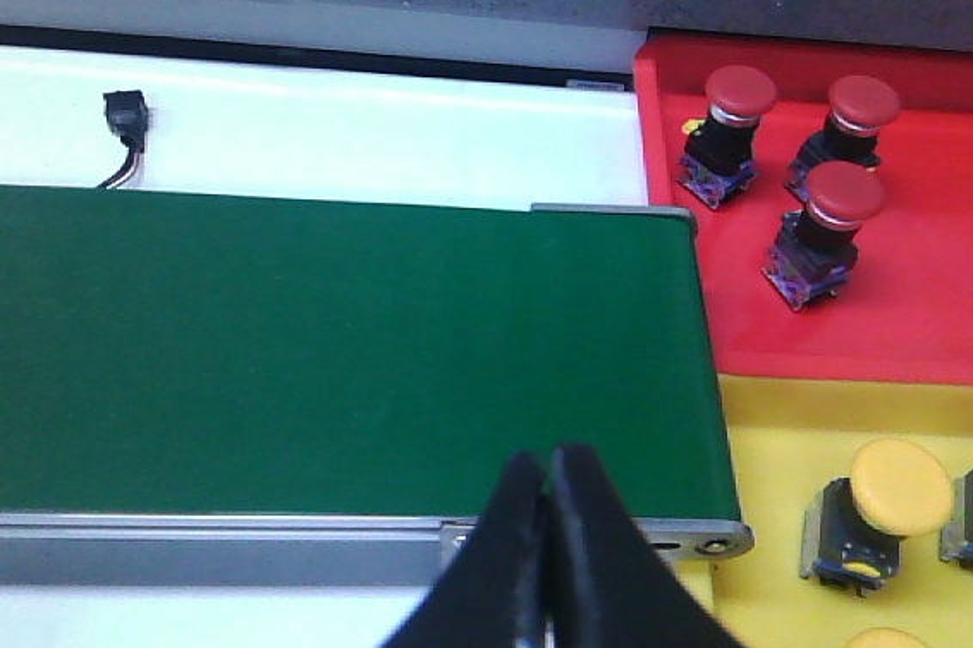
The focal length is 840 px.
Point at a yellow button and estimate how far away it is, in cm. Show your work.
Pixel: (903, 497)
Opposite edges: (851, 487), (951, 487)
Apparent span = 951 - 851 = 100 px
Real span ≈ 3.6 cm
Distance = focal length · real span / apparent span = 840 · 3.6 / 100 = 30.2 cm
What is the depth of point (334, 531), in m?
0.301
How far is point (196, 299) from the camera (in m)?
0.346
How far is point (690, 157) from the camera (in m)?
0.486
